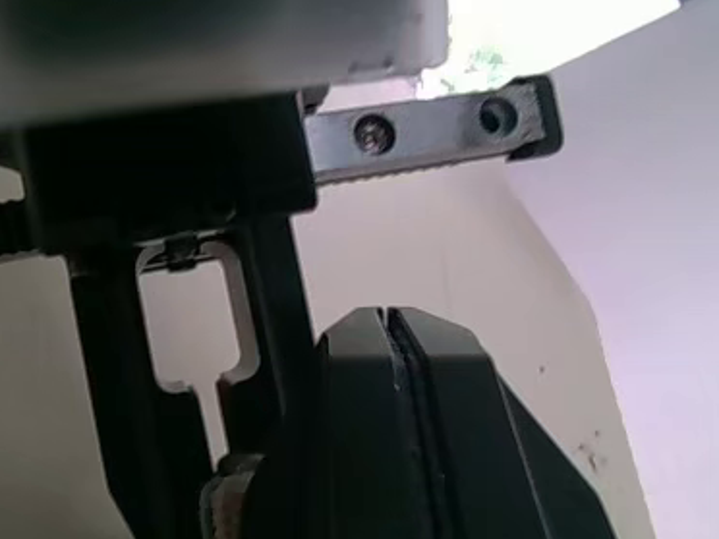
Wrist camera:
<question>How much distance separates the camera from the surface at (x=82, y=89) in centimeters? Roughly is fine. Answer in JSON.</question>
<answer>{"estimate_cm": 6}</answer>
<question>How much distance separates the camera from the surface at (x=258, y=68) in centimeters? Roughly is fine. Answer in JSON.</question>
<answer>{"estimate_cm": 7}</answer>
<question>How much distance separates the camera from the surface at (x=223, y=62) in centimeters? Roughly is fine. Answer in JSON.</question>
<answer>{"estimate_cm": 7}</answer>
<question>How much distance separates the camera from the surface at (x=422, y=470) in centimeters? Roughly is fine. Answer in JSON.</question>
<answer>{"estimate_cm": 6}</answer>
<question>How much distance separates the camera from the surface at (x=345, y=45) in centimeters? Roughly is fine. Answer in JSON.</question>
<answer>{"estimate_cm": 7}</answer>
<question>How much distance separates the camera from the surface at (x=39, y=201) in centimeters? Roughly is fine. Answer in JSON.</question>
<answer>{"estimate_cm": 9}</answer>
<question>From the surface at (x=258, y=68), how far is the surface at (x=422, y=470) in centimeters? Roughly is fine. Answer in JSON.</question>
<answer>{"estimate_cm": 4}</answer>
